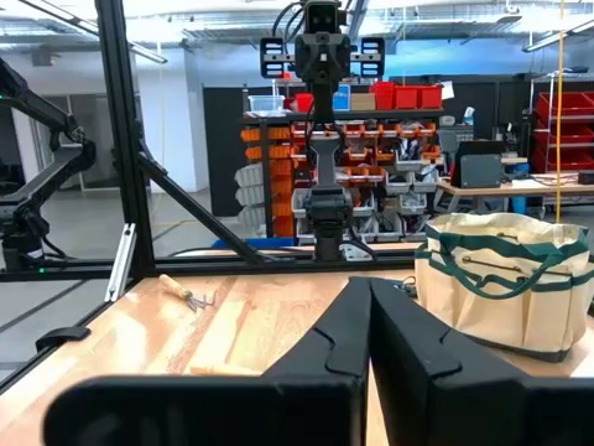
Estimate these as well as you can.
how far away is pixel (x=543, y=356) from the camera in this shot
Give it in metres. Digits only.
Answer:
0.421
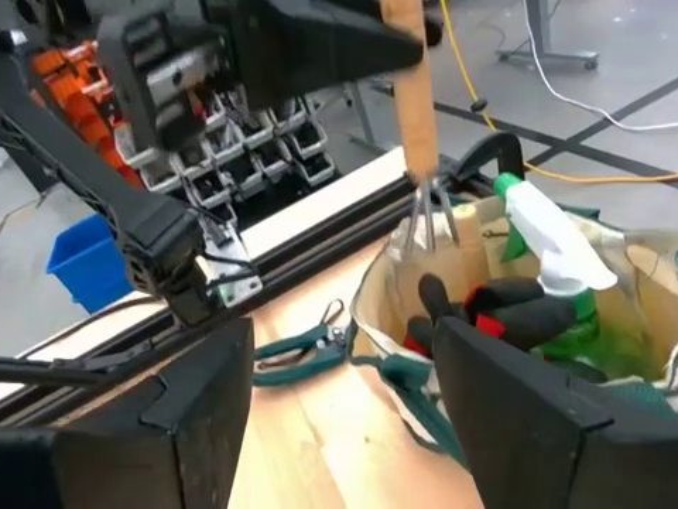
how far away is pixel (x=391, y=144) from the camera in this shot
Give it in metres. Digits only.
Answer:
2.635
